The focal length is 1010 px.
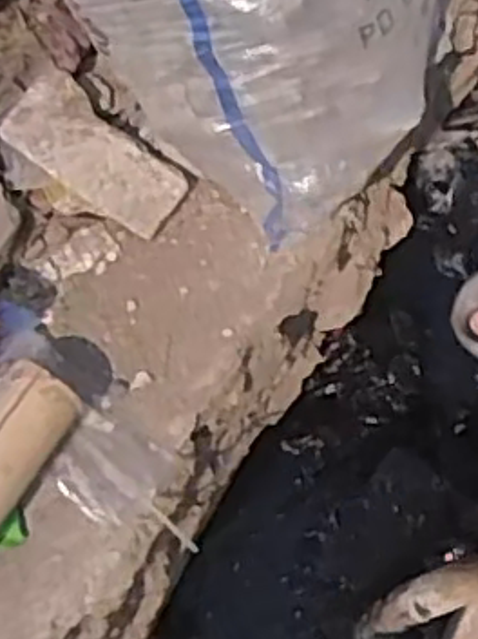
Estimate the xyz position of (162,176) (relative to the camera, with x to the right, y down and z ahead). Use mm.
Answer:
(-83, -155, 1087)

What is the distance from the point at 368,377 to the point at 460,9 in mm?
548

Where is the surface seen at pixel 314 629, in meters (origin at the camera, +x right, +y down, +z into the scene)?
(0.103, 0.416, 1.392)

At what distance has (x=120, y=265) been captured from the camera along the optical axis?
1.100 metres

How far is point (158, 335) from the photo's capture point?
107.5 centimetres

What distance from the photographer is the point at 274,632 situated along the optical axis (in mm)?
1387

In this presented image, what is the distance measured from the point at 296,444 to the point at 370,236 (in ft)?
1.114

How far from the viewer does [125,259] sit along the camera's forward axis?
43.42 inches

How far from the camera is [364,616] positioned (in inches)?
46.02

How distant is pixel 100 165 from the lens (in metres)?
1.064

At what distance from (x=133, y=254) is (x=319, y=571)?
1.853 ft

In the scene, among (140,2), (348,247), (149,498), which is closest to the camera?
(140,2)

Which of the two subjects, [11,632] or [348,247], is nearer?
[11,632]

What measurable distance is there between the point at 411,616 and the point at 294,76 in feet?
1.873

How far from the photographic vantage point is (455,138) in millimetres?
1674

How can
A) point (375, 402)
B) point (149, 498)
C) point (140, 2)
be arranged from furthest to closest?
point (375, 402) > point (149, 498) > point (140, 2)

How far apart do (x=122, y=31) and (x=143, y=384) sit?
1.164 ft

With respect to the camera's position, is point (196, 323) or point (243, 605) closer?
point (196, 323)

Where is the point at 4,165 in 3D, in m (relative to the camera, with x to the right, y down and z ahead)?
(-0.246, -0.163, 1.072)

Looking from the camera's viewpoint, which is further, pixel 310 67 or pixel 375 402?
pixel 375 402

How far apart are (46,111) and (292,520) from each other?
2.264 feet

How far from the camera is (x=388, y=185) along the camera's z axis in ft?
4.617

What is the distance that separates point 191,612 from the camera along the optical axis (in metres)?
1.382
